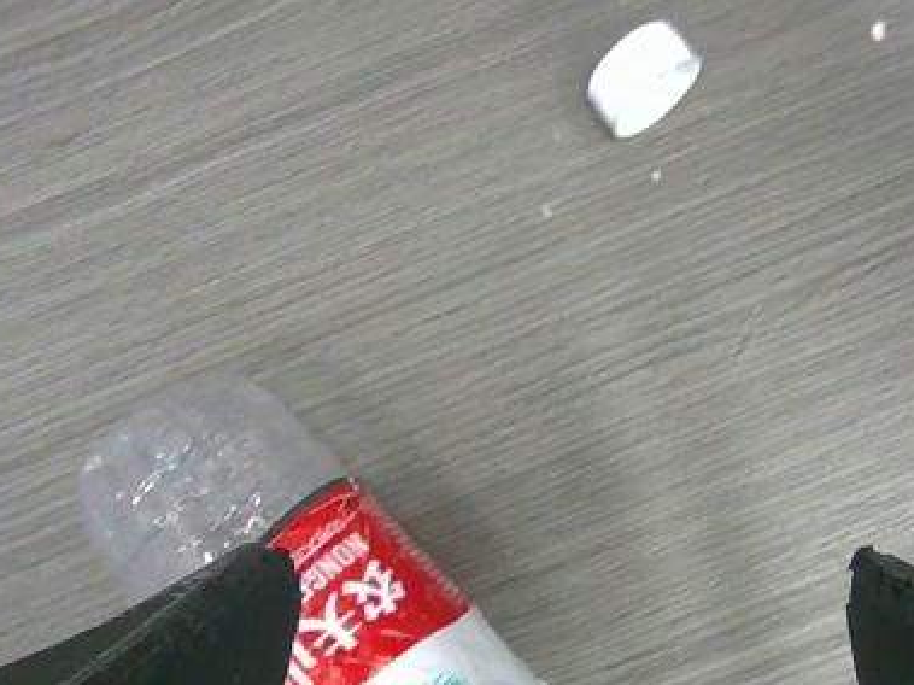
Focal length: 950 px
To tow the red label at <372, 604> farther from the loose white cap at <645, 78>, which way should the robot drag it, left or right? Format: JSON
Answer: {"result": "left"}
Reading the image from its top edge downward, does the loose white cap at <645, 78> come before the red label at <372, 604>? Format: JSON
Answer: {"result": "yes"}
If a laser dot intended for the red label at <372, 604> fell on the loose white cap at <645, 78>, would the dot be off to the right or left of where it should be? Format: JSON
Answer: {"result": "right"}
